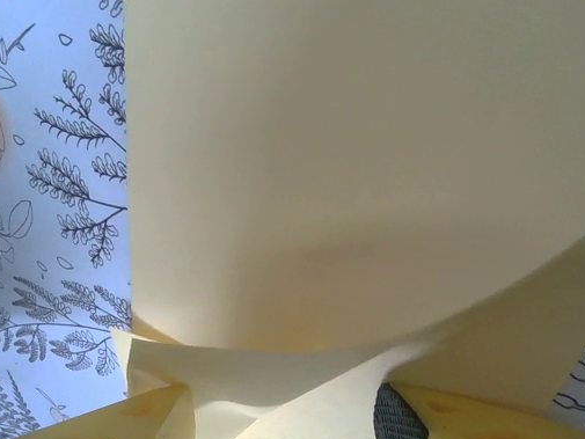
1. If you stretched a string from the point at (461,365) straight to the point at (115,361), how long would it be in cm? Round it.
10 cm
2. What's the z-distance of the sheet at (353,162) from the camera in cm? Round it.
8 cm
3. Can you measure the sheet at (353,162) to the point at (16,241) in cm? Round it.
12 cm
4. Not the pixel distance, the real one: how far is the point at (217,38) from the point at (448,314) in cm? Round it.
6 cm
